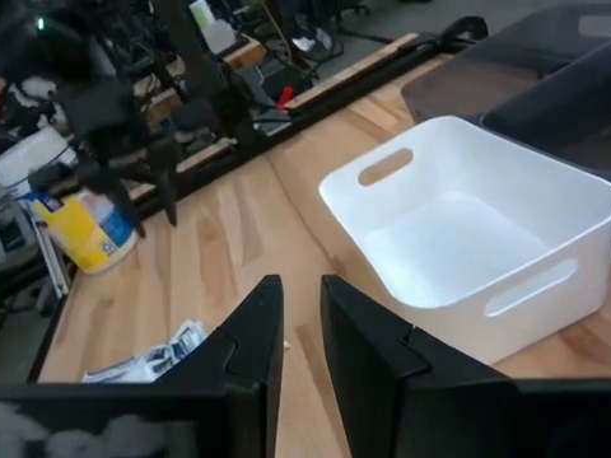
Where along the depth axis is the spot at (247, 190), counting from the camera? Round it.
About 0.63 m
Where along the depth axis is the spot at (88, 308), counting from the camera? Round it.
About 0.55 m
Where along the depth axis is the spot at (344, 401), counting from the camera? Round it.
About 0.09 m
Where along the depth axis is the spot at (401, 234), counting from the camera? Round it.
About 0.40 m
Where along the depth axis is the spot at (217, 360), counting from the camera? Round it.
About 0.06 m
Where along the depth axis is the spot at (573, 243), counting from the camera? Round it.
About 0.23 m
